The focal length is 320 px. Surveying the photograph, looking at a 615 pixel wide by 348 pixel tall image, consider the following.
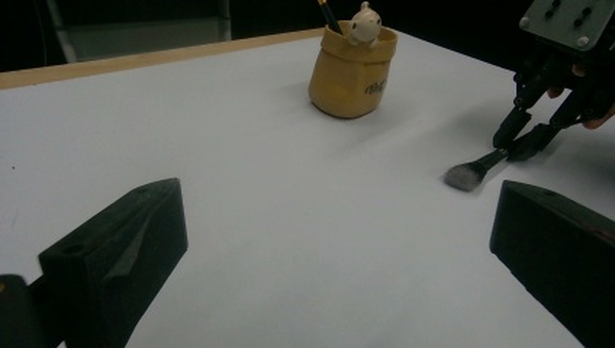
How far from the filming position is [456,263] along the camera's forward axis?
7.91 inches

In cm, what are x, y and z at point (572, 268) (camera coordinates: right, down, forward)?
(5.9, 2.1, 6.9)

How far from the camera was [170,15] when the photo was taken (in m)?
1.534

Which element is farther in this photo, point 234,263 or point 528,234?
point 234,263

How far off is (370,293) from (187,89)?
0.284 metres

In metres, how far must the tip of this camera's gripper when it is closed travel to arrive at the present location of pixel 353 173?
0.150

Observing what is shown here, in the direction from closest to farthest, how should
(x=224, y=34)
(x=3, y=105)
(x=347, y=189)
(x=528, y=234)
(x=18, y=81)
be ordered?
(x=528, y=234), (x=347, y=189), (x=3, y=105), (x=18, y=81), (x=224, y=34)

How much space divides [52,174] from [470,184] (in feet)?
1.030

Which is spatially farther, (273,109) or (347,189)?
(273,109)

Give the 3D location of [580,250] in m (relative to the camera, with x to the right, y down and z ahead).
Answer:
(0.058, 0.016, 0.067)

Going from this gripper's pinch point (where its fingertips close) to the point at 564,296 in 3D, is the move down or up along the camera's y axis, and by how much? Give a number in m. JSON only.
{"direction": "down", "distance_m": 0.020}

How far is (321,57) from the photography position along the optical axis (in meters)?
0.308

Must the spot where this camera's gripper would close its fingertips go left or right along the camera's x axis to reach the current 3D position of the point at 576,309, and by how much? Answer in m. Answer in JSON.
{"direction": "right", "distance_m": 0.050}

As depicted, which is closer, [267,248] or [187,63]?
[267,248]

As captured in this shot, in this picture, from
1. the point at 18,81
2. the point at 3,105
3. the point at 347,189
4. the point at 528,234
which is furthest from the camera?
the point at 18,81

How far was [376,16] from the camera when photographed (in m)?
0.268

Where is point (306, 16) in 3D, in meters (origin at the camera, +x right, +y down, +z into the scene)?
(-0.007, -0.891, 1.771)

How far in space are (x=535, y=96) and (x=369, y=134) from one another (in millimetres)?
154

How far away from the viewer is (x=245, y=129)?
11.53 inches

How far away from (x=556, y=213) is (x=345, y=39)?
250mm

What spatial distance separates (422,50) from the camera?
0.555 meters

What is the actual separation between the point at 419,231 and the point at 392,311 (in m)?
0.068

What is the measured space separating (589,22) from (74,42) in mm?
1728

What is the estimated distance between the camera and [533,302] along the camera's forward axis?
0.606ft

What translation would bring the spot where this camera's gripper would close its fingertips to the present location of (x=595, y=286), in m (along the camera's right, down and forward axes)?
(0.050, 0.016, -0.049)

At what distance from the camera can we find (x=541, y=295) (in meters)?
0.077

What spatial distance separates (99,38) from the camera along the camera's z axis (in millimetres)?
1411
